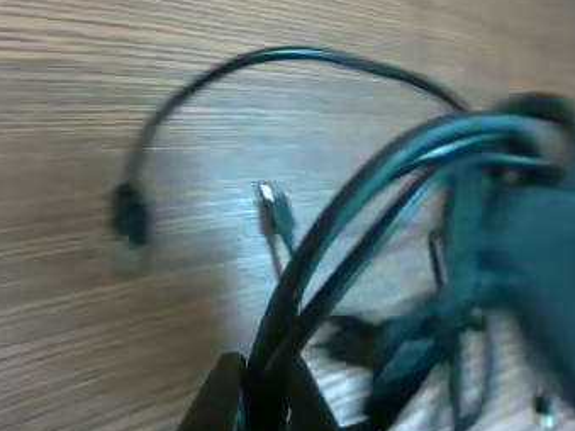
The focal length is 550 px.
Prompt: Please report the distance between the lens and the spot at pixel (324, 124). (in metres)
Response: 0.272 m or so.

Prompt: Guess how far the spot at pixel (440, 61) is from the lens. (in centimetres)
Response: About 34.8 cm from the camera.

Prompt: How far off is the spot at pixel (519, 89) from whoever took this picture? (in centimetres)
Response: Somewhere near 42.3 cm.

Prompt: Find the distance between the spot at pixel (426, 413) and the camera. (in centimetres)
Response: The depth is 31.5 cm.

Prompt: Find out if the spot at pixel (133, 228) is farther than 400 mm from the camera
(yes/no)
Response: no

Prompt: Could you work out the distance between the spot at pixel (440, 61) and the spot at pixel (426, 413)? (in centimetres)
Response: It comes to 21.1 cm.

